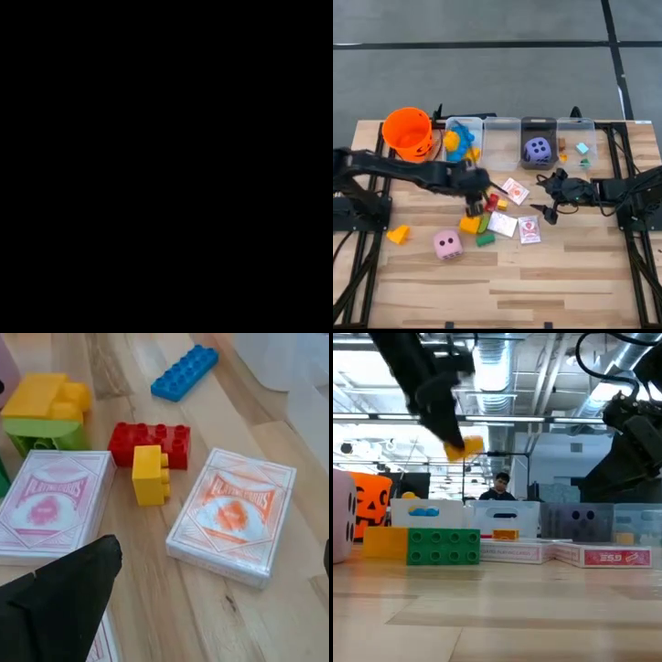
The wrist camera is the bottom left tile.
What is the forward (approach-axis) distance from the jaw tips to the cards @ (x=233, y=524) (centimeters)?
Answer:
Approximately 7.8 centimeters.
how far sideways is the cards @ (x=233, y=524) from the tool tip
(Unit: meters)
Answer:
Should be 0.014 meters right.
